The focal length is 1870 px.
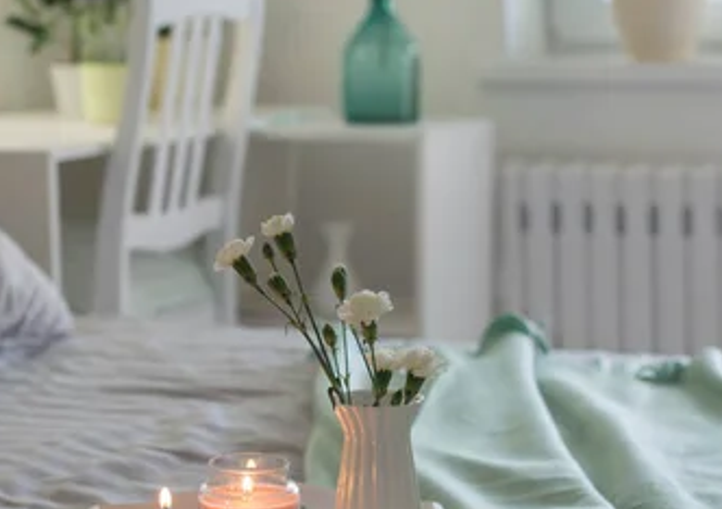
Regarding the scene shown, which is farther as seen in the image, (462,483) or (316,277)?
(316,277)

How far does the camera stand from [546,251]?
3468 mm

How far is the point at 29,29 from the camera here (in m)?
3.31

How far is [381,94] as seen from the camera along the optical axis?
324 cm

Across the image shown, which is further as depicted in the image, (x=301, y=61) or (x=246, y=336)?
(x=301, y=61)

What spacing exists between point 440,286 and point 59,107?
78 cm

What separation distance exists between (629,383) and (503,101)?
161cm

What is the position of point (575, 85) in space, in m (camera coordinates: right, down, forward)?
(0.40, -0.31, 3.50)

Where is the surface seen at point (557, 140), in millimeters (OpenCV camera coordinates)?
(368, -213, 3534)

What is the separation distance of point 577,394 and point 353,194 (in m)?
1.84

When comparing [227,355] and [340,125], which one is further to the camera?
[340,125]

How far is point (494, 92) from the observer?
140 inches

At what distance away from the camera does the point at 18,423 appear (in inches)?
73.9

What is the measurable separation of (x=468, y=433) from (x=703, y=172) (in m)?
1.66

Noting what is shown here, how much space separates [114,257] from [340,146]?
34.3 inches

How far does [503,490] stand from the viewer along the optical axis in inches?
62.8

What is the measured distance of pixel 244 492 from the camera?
1.36 m

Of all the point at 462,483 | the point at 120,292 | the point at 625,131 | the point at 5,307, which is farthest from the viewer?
the point at 625,131

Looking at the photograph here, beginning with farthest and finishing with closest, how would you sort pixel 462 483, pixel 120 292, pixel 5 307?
1. pixel 120 292
2. pixel 5 307
3. pixel 462 483

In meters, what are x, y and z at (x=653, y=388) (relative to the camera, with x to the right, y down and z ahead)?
(0.31, 0.14, 2.01)

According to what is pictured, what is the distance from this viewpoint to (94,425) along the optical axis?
186 cm

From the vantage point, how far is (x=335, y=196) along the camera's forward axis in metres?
3.69

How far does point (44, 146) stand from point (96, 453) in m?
1.14
